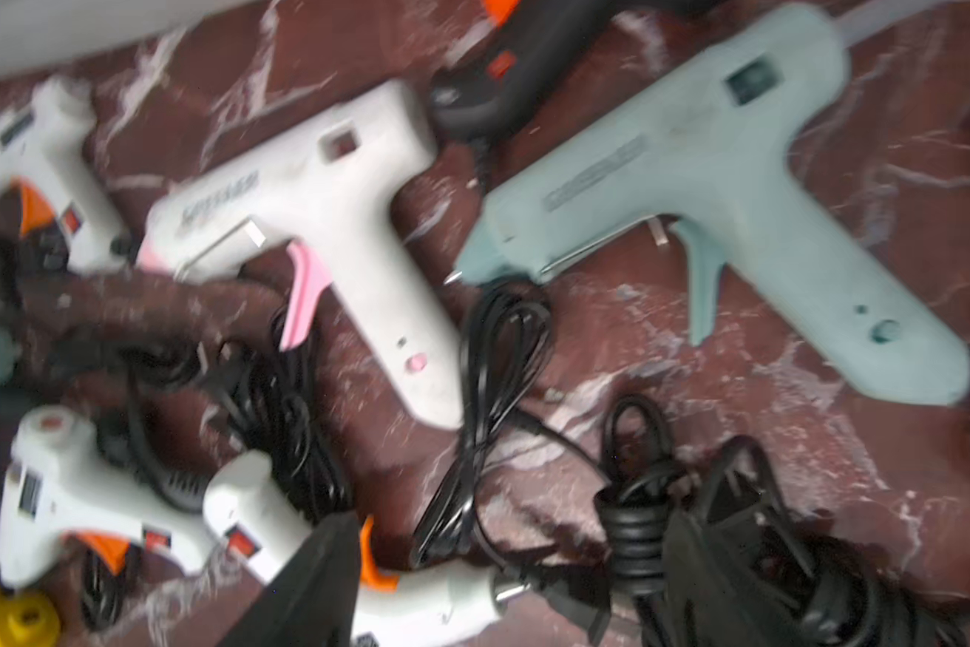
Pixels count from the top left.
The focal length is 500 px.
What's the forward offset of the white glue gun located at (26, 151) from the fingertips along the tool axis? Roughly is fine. Moving straight along its axis, the tool tip reaches the level of the white glue gun located at (26, 151) after 0.22 metres.
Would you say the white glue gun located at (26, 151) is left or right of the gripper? For alignment with the white glue gun located at (26, 151), the direction of travel is left.
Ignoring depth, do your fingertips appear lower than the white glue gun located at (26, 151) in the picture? Yes.
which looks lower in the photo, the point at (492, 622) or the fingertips In the photo, the point at (492, 622) appears lower than the fingertips.
